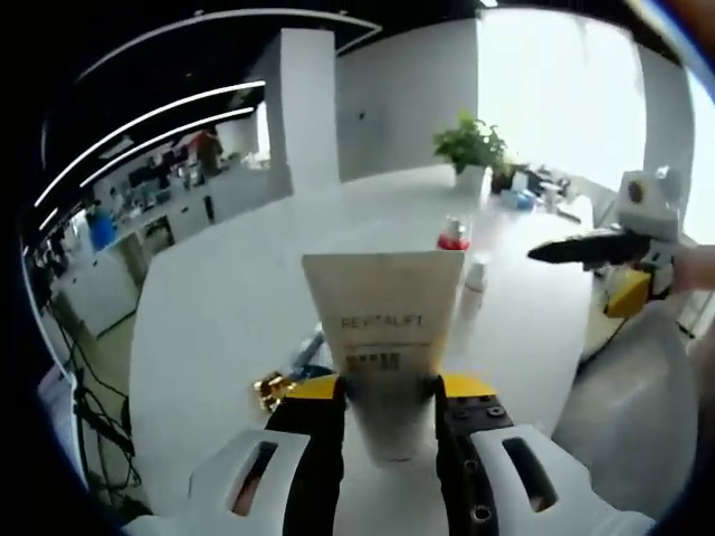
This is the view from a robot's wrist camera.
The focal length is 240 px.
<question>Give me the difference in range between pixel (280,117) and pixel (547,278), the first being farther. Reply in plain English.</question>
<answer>From the camera, pixel (280,117) is more distant than pixel (547,278) by 1583 mm.</answer>
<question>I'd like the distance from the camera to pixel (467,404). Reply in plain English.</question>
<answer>The distance from the camera to pixel (467,404) is 78 mm.</answer>
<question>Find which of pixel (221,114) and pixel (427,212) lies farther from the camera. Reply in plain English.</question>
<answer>Ranking pixel (221,114) and pixel (427,212) by depth, the farther comes out as pixel (221,114).</answer>
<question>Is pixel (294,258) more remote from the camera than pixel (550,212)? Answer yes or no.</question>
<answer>no</answer>
